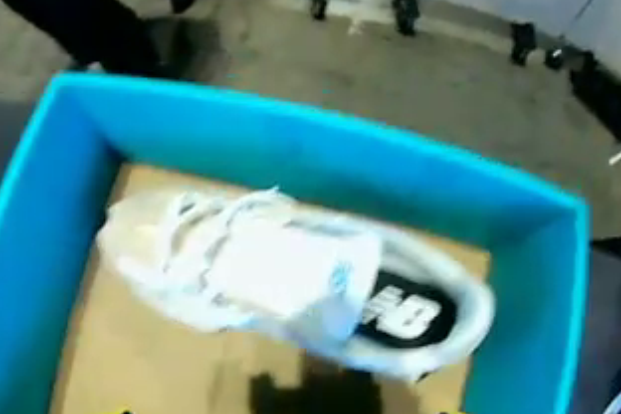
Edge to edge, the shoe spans 8.3cm.
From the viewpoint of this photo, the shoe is 24.6cm away.
